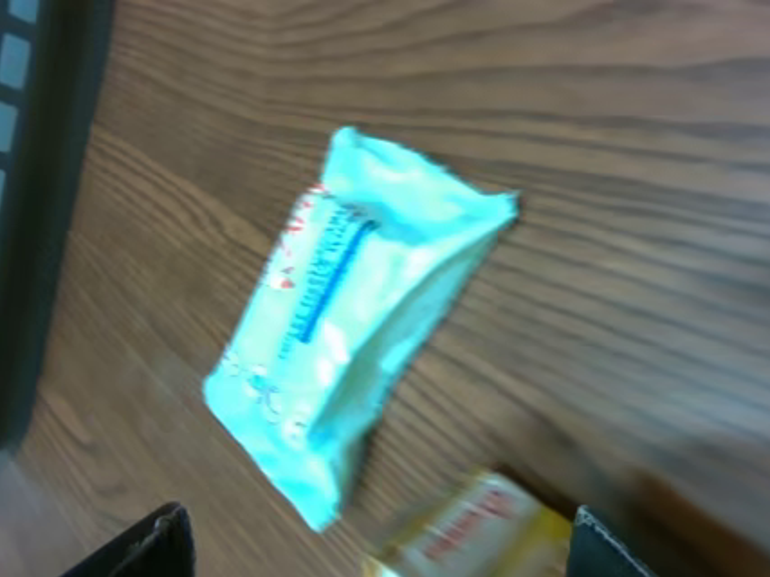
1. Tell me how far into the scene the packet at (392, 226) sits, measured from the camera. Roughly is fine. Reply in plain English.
I'd say 191 mm.
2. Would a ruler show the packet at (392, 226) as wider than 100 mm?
nope
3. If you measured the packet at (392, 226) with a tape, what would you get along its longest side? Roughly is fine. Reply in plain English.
I make the packet at (392, 226) about 127 mm.
